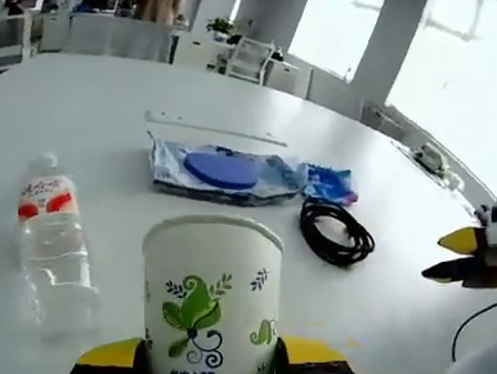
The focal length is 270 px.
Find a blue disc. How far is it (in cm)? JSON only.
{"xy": [219, 170], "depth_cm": 35.7}
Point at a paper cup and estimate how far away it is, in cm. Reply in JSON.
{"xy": [213, 265], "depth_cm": 9.5}
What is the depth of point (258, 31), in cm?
463.7
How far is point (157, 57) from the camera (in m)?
0.968
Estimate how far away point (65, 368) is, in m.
0.141
